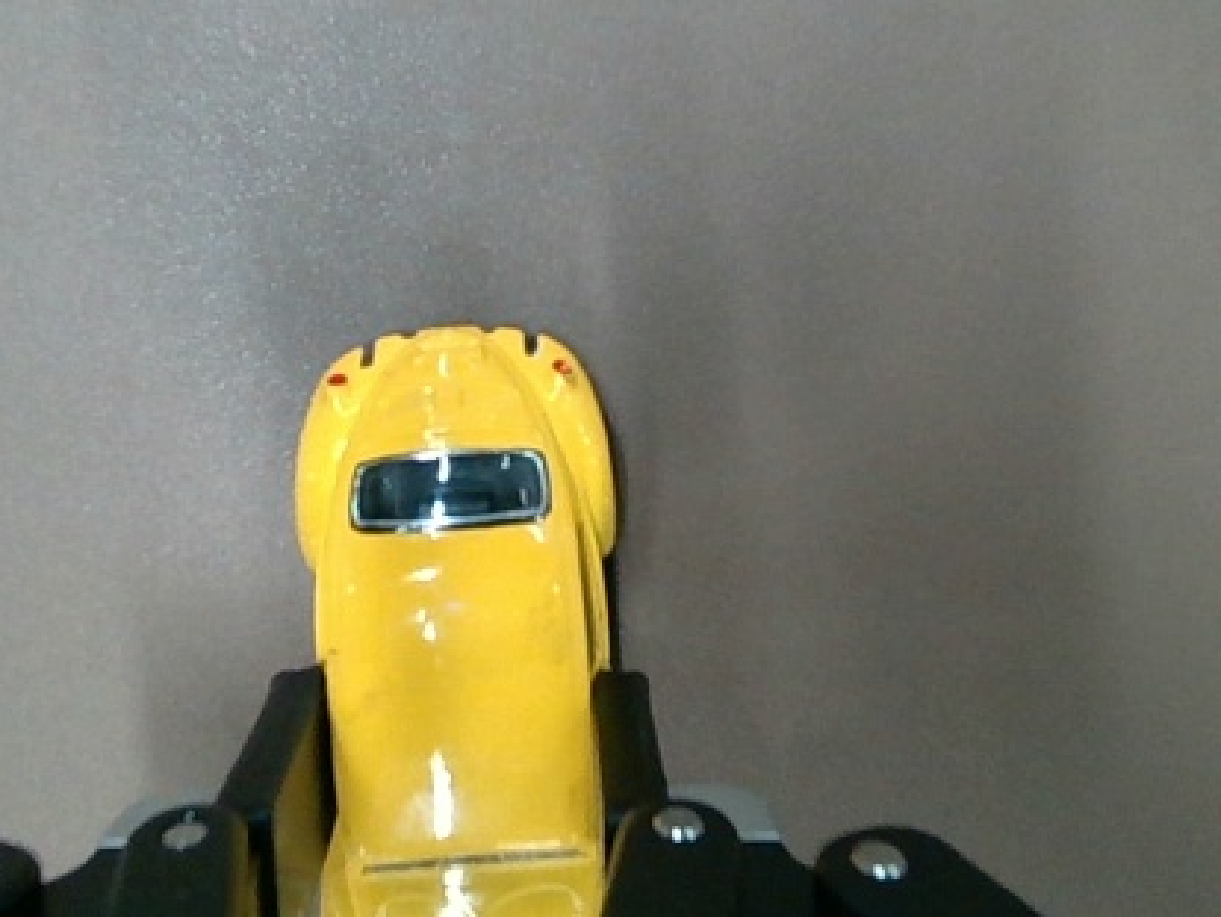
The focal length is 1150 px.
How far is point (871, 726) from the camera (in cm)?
18.6
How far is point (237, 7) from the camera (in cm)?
18.0
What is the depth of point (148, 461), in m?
0.18
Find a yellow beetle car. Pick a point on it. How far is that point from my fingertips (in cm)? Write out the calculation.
Where the fingertips would meet: pixel (462, 726), depth ≈ 16.4 cm
Yellow beetle car: pixel (455, 485), depth ≈ 15.4 cm
Ahead = object depth - fingertip depth = 15.4 - 16.4 = -1.0 cm
Right of the fingertips ≈ 0.0 cm
Down from the fingertips ≈ -3.6 cm
Distance = sqrt(ahead^2 + right^2 + down^2) = sqrt((-1.0)^2 + 0.0^2 + (-3.6)^2) = 3.7 cm
